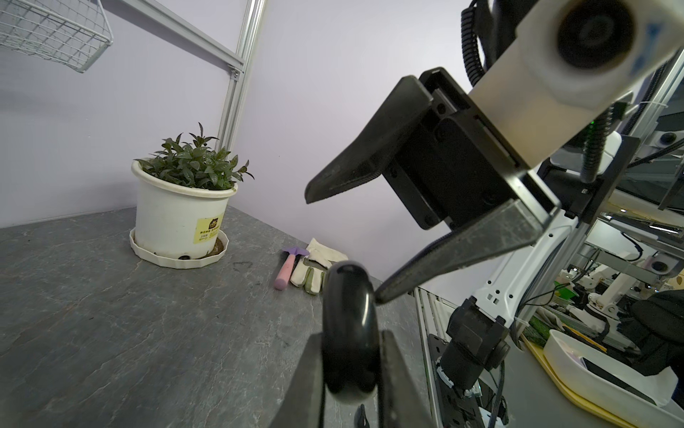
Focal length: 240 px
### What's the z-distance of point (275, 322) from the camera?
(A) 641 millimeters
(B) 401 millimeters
B

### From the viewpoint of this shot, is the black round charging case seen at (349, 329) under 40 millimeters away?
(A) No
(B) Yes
A

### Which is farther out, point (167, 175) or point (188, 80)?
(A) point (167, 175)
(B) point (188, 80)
B

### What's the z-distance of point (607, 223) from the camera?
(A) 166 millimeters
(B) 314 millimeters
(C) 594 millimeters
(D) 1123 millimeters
C

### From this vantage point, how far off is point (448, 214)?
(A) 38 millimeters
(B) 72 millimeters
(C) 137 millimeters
C

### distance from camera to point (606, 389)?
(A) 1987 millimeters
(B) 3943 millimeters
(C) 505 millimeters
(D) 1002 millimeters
C

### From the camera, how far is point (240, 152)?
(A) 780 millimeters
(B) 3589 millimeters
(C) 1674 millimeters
A

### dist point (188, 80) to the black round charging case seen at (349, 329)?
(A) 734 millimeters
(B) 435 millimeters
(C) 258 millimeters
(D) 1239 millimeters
A

